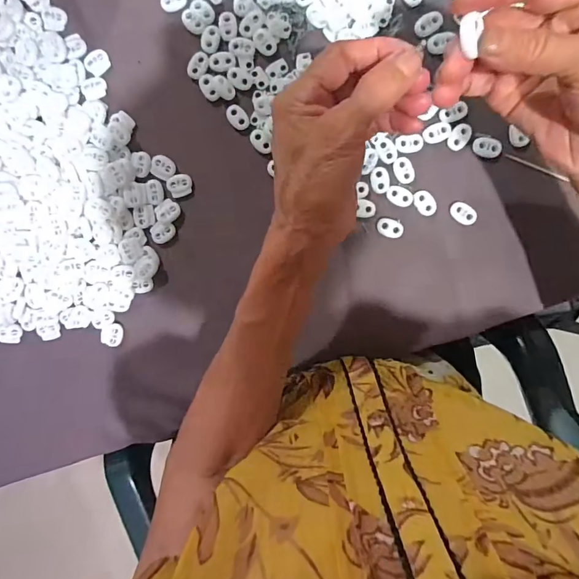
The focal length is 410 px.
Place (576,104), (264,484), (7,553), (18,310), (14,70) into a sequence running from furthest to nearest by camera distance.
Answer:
1. (7,553)
2. (18,310)
3. (14,70)
4. (264,484)
5. (576,104)

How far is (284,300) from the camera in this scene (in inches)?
10.24

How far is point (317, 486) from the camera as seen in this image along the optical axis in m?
0.27

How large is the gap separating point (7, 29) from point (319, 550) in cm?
43.1

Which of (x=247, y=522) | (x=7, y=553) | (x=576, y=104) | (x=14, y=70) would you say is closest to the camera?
(x=576, y=104)

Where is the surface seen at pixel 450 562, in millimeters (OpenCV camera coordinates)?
(74, 127, 225)

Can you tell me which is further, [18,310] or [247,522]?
[18,310]

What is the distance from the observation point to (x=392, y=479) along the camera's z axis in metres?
0.28

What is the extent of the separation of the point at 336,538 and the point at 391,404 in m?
0.13

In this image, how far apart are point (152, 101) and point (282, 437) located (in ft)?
0.98

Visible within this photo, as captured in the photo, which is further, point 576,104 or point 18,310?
point 18,310

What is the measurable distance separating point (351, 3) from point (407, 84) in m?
0.17

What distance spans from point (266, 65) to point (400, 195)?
159 millimetres

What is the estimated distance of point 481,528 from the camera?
0.24 meters

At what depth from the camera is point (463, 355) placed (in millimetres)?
471

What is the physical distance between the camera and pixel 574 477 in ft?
0.90

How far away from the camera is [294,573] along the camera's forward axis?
0.725ft

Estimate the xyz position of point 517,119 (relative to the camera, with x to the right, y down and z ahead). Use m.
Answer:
(0.135, -0.104, 0.253)

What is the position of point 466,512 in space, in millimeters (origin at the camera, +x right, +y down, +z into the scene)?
(94, 119, 255)

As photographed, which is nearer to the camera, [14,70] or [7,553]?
[14,70]

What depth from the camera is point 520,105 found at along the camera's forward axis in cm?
24.8

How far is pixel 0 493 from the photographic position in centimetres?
126.3

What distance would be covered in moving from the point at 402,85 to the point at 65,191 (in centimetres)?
27.4
